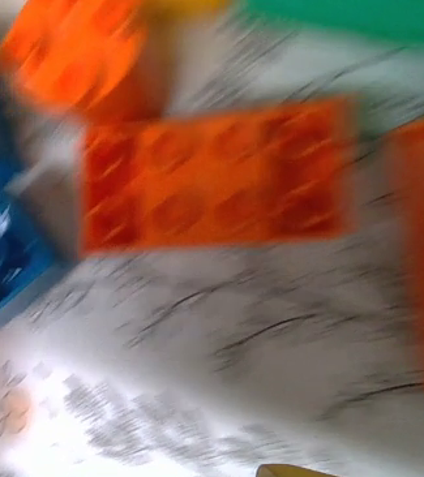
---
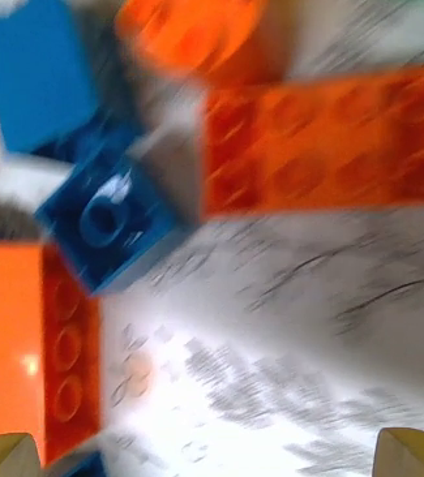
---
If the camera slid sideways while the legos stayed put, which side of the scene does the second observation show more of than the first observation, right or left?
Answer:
left
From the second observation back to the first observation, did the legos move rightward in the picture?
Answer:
no
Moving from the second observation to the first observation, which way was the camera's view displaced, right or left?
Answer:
right
